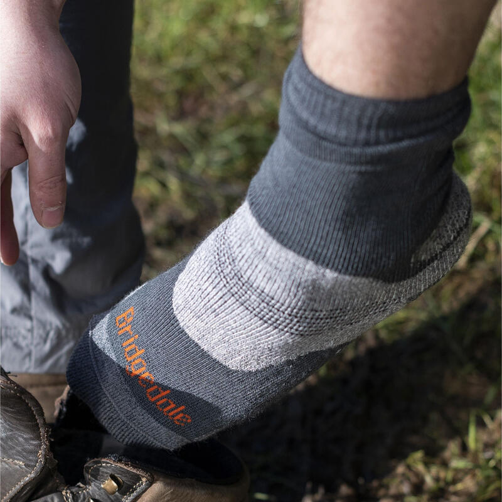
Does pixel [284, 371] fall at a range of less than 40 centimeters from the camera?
No
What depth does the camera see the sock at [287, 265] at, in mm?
510 millimeters
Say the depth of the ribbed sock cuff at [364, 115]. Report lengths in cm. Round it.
47 centimeters
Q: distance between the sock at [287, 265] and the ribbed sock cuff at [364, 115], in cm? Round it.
9 centimeters
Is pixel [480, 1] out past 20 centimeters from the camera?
Yes
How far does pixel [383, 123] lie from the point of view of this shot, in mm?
467 millimeters
